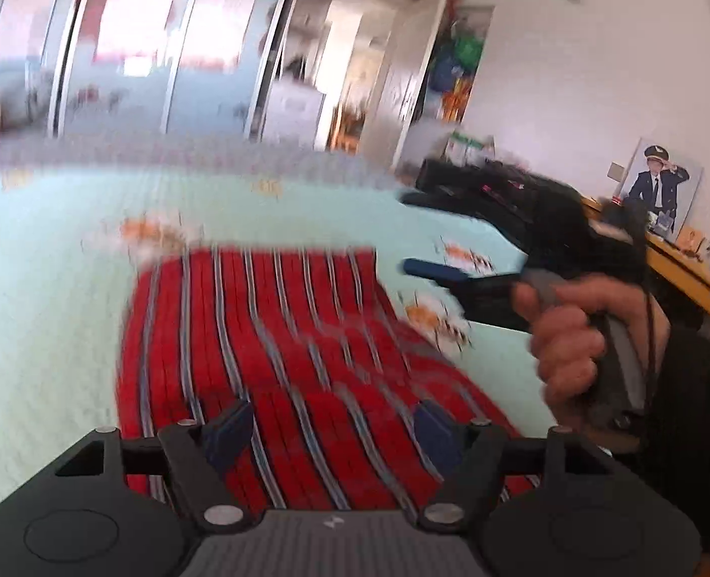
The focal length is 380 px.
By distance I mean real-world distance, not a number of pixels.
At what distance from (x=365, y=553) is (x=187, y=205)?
1.989 ft

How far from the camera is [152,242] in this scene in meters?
0.416

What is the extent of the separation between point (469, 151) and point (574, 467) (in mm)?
2210

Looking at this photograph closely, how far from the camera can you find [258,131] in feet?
6.939

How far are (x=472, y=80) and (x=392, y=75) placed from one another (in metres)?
0.644

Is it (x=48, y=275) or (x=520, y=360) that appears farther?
(x=520, y=360)

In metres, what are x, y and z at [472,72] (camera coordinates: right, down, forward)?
(0.827, -1.496, 2.204)

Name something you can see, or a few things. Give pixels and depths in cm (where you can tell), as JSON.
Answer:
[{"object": "red plaid garment", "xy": [289, 356]}, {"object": "mint-green quilted bed", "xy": [27, 326], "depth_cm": 22.5}]

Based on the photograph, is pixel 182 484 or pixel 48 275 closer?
pixel 182 484

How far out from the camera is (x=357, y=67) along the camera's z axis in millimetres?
2607

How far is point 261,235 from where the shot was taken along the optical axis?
1.710ft

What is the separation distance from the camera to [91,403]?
0.632 feet

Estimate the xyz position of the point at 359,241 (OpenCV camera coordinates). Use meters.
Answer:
(0.008, -0.076, 0.602)

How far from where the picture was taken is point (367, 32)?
247.7 centimetres

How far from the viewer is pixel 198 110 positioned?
1890 millimetres

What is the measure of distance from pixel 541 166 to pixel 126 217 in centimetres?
204.0

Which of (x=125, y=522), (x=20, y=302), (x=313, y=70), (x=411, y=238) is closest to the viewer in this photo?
(x=125, y=522)

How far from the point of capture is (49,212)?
0.420m
